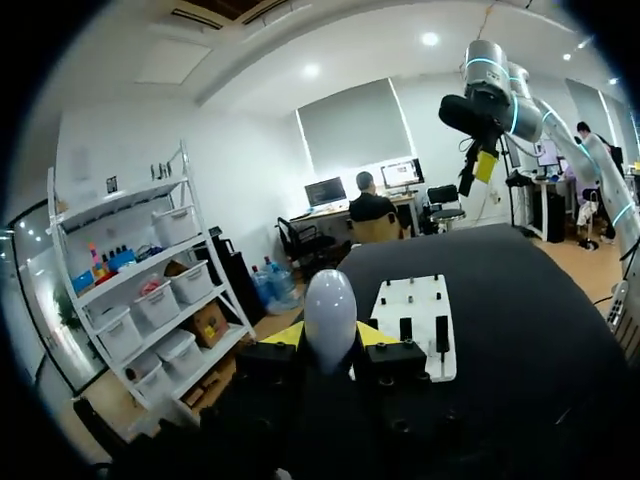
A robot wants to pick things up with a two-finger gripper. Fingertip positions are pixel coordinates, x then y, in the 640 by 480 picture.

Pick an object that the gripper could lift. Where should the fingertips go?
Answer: [[428, 345], [454, 343]]

